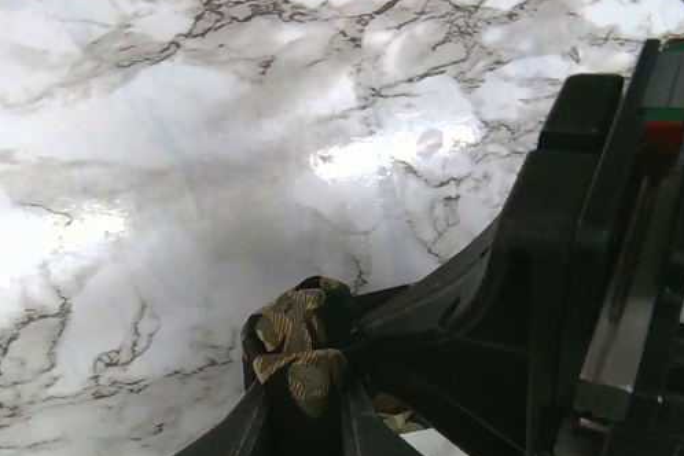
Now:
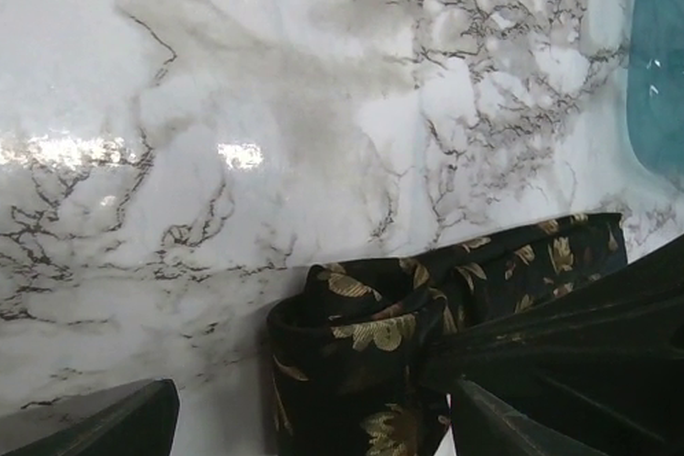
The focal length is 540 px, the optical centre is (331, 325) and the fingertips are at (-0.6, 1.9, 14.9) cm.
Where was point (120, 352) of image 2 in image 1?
out of view
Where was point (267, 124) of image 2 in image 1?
[178, 240]
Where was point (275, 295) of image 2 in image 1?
[224, 389]
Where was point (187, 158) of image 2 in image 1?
[102, 295]
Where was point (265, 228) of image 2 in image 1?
[198, 331]
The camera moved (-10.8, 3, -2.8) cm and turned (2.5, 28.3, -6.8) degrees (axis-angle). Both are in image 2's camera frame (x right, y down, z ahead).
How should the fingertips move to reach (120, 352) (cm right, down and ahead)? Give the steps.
In image 1: out of view, so can't triangulate
Estimated depth ≈ 14.2 cm
Right of the camera = (x − centre x) × depth / focal length = (120 − 331) × 14.2 / 540 = -5.5 cm
Down from the camera = (y − centre y) × depth / focal length = (352 − 325) × 14.2 / 540 = 0.7 cm
Offset = (right, down, depth) − fingertips = (-5.5, 0.7, 14.2) − (-0.6, 1.9, 14.9) = (-4.9, -1.2, -0.7) cm
If I closed now, would that point be between the fingertips? maybe
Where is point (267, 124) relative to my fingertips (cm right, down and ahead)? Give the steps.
In image 1: (178, 240)
Lens distortion: small
Corrected for the turn = (178, 240) rotated by (-2.5, -28.3, 6.8) degrees = (-173, 198)
Disparity in x = -173 − 267 = -440 px
Pixels from centre = -173 − 331 = -504 px
Depth = (focal length × move right − pixels from centre × move ahead) / disparity = (540 × (-10.8) − (-504) × (-2.8)) / (-440) = (-5832 − 1411.2) / (-440) = -7243.2 / (-440) = 16.5 cm
Right of the camera = (x − centre x) × depth / focal length = (267 − 331) × 16.5 / 540 = -2.0 cm
Down from the camera = (y − centre y) × depth / focal length = (124 − 325) × 16.5 / 540 = -6.1 cm
Offset = (right, down, depth) − fingertips = (-2.0, -6.1, 16.5) − (-0.6, 1.9, 14.9) = (-1.4, -8.0, 1.6) cm
If I closed now, would that point be between the fingertips? no
